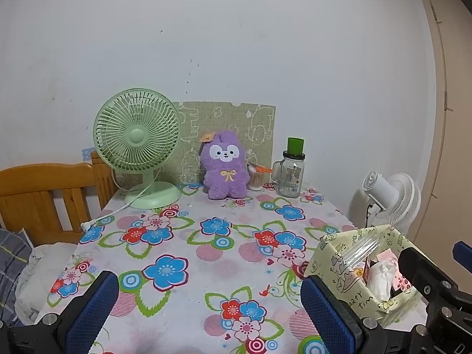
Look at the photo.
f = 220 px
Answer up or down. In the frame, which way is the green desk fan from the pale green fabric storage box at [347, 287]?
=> Up
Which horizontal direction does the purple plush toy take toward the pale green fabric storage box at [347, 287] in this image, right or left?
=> Right
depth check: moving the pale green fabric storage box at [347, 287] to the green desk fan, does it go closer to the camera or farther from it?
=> Farther
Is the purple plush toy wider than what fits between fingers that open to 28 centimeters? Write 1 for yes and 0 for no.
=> 0
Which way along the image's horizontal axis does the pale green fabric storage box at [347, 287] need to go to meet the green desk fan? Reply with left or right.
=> Left
